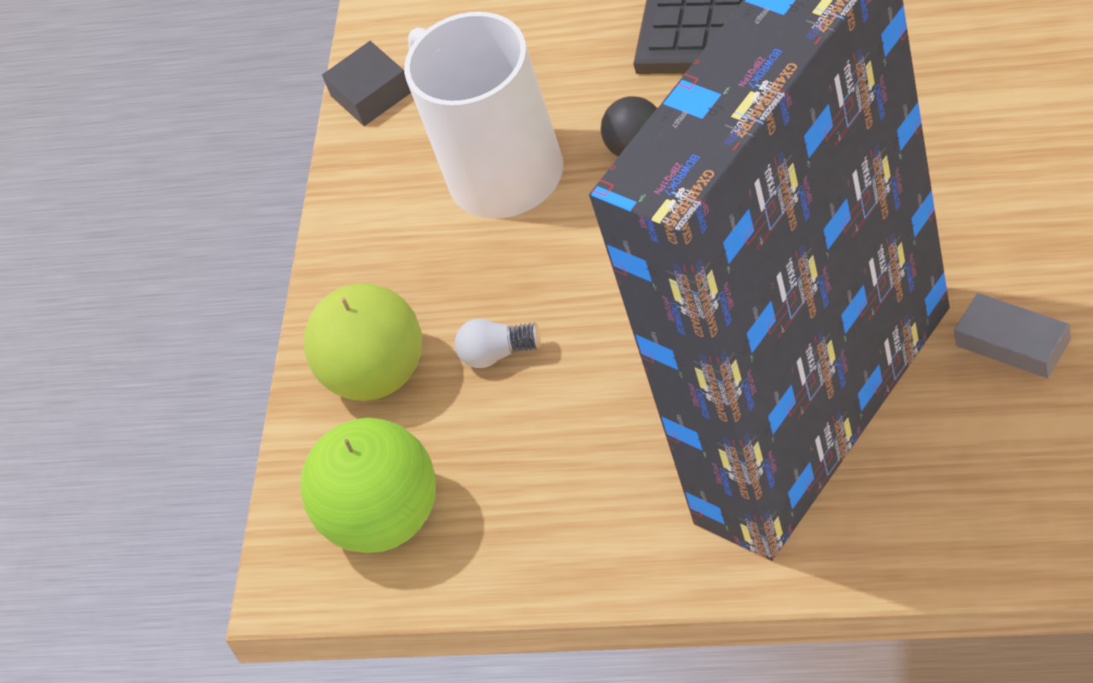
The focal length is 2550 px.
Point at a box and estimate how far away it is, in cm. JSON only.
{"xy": [777, 253], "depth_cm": 126.1}
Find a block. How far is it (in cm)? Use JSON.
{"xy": [1012, 335], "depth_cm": 143.2}
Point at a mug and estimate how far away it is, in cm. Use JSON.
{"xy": [491, 130], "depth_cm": 152.5}
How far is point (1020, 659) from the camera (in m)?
2.17
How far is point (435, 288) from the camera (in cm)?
156.5
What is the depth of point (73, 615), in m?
2.42
